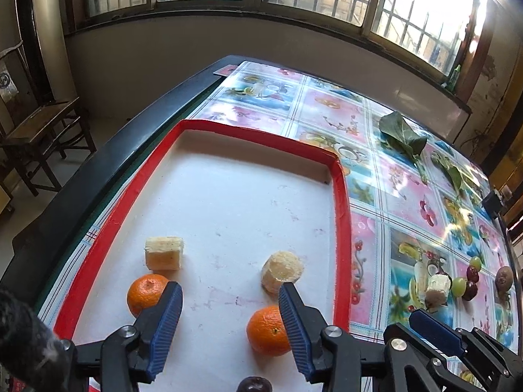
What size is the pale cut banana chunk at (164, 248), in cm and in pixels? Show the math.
Real size ≈ 2.6 cm
Opposite edges: (164, 236), (164, 269)
Size in the image = 269 - 236 = 33 px
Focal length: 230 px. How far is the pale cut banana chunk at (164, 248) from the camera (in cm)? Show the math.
Depth = focal length * real size / size in the image = 230 * 2.6 / 33 = 18.1 cm
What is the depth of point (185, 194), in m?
0.23
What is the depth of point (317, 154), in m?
0.25
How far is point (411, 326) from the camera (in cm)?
13.0
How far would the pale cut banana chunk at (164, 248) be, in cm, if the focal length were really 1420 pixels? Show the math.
Depth = focal length * real size / size in the image = 1420 * 2.6 / 33 = 111.9 cm
